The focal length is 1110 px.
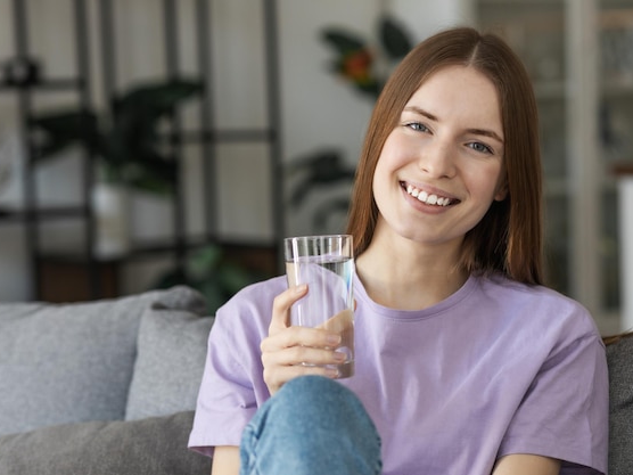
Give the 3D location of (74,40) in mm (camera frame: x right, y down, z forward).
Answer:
(-1011, -823, 4613)

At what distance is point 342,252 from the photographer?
1.38 metres

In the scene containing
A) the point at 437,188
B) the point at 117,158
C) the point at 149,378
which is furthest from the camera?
the point at 117,158

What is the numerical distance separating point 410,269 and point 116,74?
3375 mm

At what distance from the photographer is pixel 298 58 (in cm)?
543

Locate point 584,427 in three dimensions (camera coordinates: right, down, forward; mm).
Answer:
(374, 266, 1551)

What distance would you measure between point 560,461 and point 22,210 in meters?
3.28

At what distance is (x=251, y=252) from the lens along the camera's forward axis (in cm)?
496

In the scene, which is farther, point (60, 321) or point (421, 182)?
point (60, 321)

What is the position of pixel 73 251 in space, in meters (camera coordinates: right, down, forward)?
(-1.03, 0.06, 4.66)

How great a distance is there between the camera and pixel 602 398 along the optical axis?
5.25 ft

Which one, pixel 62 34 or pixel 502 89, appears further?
pixel 62 34

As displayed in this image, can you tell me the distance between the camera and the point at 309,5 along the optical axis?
5449 mm

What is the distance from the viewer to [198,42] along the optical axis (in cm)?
502

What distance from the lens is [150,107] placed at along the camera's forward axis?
174 inches

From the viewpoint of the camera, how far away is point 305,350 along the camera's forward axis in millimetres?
1372

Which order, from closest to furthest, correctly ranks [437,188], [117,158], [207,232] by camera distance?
[437,188]
[117,158]
[207,232]

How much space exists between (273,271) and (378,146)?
3314 millimetres

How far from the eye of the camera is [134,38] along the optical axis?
15.9ft

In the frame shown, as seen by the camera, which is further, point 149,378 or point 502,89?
point 149,378

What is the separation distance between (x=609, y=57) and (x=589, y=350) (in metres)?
4.26

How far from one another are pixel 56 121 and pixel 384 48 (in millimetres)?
1892

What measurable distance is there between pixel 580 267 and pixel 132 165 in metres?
2.43
